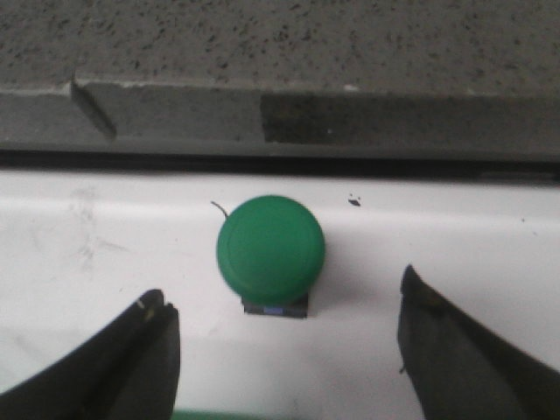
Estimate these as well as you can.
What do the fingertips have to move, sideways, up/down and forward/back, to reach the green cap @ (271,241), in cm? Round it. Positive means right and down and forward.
-1, 0, 4
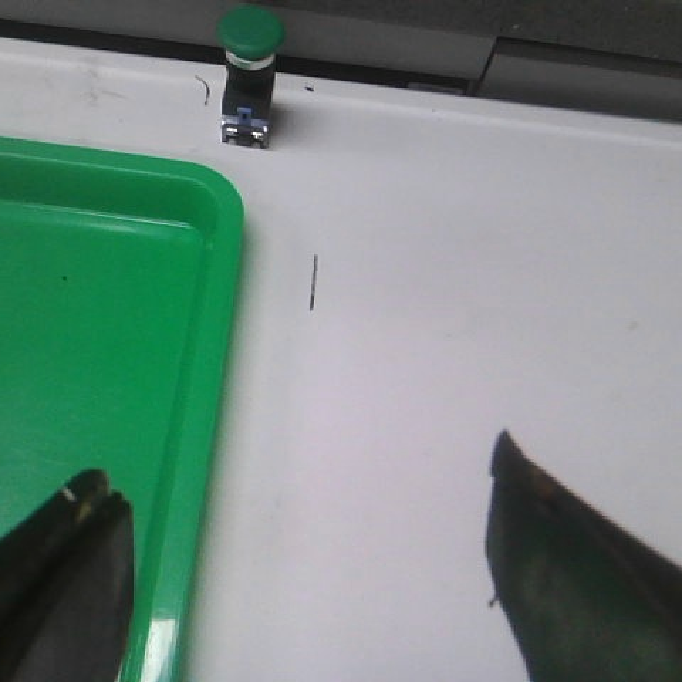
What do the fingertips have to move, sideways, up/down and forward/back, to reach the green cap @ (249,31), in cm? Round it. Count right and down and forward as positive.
-3, -9, 32
